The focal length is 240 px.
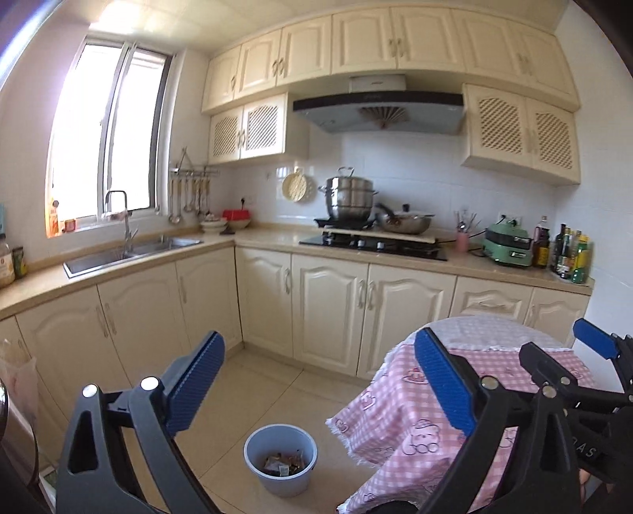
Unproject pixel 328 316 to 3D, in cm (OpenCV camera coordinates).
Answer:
(4.8, 26.9, 124.4)

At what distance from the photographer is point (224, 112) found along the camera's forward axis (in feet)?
5.11

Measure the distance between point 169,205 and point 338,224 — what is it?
1210 millimetres

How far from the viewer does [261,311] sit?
1.44 metres

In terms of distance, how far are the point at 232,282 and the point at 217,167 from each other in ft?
3.43

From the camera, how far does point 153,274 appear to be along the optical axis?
0.92 metres

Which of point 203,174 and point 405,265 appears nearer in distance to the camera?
point 405,265

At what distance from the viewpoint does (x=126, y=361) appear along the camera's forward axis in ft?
2.55

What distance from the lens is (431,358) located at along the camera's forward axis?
9.9cm

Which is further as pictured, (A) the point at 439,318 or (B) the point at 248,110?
(B) the point at 248,110

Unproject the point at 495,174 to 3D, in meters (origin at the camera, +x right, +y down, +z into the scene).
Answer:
(1.124, -0.573, 1.172)

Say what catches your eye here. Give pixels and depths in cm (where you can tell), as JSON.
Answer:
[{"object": "pale blue bin", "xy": [277, 488]}, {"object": "plastic bag", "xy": [15, 379]}, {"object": "sink", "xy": [130, 253]}, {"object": "round table", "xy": [396, 415], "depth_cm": 36.8}]

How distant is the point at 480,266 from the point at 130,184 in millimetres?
2141

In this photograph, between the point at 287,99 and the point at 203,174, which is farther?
the point at 203,174

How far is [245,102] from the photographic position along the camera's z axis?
143.0 centimetres

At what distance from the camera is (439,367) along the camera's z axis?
92 millimetres

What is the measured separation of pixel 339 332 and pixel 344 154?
1.18m

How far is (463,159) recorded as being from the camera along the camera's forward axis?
3.750 feet
